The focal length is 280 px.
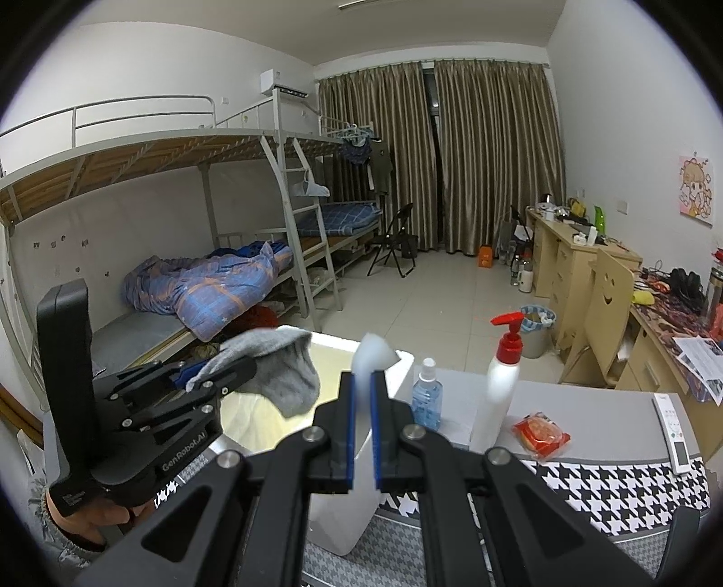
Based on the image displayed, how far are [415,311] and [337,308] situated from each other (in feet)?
2.06

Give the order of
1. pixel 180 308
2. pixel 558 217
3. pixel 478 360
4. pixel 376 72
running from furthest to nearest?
pixel 376 72 → pixel 558 217 → pixel 478 360 → pixel 180 308

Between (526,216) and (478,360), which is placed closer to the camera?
(478,360)

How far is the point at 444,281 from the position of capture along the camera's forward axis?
2611 millimetres

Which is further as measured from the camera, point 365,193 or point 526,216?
point 365,193

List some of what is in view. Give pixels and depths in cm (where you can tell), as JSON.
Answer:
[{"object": "grey cuffed sleeve", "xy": [59, 528]}, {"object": "white foam strip", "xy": [373, 355], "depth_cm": 12.2}]

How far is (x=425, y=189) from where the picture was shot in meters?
3.23

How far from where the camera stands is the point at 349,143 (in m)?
2.43

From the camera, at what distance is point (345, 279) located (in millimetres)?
2842

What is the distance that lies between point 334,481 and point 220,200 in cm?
274.6

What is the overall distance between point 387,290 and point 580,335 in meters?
1.73

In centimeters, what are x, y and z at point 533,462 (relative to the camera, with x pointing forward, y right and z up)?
(26.2, 21.8, -19.7)

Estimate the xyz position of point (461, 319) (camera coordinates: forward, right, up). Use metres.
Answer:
(1.964, 0.733, -0.090)

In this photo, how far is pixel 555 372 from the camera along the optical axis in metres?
1.32

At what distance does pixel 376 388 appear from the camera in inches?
3.95

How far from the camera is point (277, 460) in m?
0.06

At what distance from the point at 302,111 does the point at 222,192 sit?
1.80 meters

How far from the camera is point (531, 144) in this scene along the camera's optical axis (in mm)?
2408
